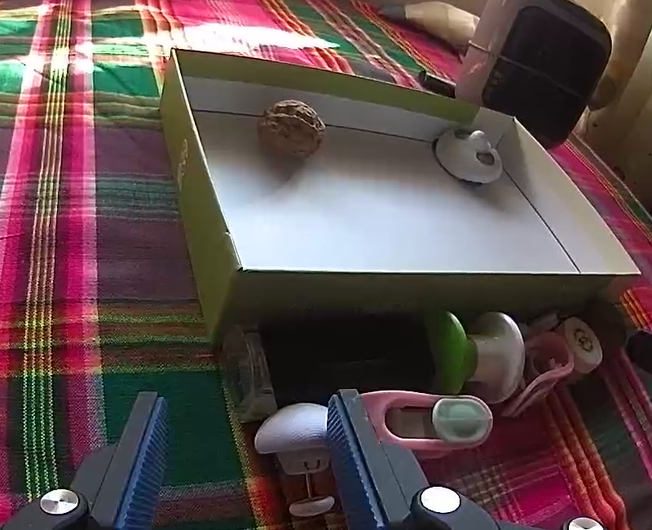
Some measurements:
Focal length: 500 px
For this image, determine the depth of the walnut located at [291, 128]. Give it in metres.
The camera is 0.227 m from the walnut located at [291, 128].
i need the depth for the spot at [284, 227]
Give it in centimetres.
That's 20.8 cm.
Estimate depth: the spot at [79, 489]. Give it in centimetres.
Its depth is about 7.4 cm.
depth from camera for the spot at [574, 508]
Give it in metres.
0.166 m.
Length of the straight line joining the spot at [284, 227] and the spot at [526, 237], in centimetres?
My estimate is 16.0 cm.
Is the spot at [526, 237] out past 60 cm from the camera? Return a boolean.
False
